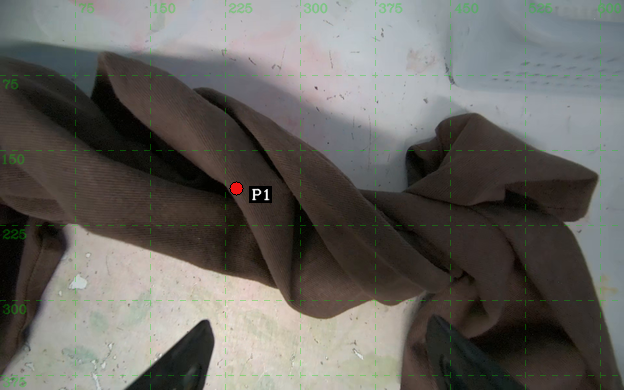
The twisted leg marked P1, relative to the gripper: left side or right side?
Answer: left
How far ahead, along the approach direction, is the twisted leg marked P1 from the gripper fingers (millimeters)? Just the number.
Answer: 65
